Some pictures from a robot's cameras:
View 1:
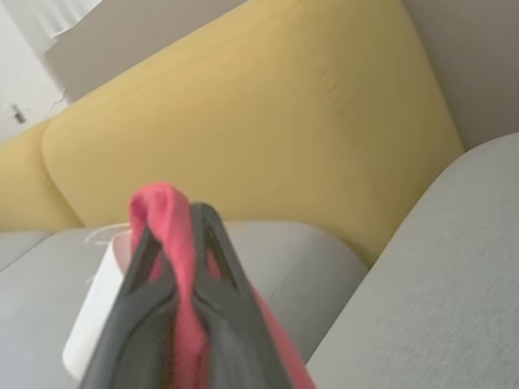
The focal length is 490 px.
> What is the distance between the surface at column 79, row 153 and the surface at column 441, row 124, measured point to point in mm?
891
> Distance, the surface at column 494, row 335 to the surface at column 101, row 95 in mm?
1021
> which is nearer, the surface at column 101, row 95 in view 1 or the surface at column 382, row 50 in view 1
surface at column 382, row 50 in view 1
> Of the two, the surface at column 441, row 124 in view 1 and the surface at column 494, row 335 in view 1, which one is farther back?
surface at column 441, row 124 in view 1
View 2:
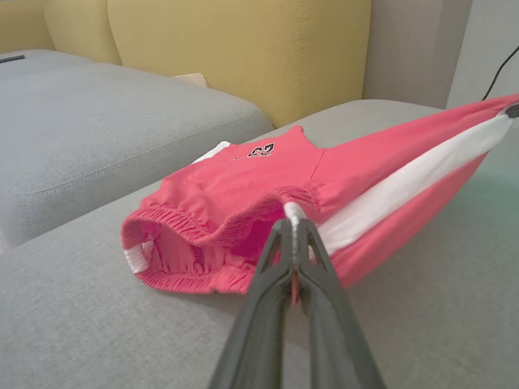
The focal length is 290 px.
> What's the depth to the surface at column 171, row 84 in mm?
869
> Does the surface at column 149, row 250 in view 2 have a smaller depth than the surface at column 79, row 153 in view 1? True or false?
True.
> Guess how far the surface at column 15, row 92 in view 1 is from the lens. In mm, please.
2013
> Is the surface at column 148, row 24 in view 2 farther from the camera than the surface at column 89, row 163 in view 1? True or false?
False.
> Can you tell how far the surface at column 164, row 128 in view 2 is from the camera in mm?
601
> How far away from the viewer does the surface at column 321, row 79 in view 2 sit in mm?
707
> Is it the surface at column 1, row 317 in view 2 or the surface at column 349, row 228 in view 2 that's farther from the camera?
surface at column 1, row 317 in view 2
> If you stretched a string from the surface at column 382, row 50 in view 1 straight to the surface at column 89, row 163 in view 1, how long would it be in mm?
824
